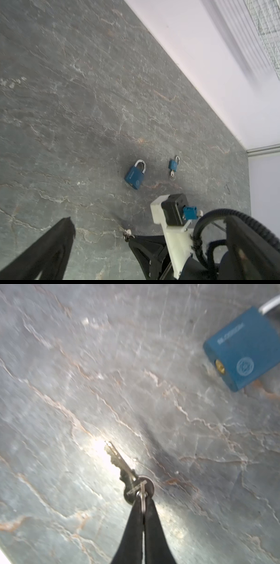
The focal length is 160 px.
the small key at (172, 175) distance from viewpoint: 44.3 cm
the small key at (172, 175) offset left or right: 7.9 cm right
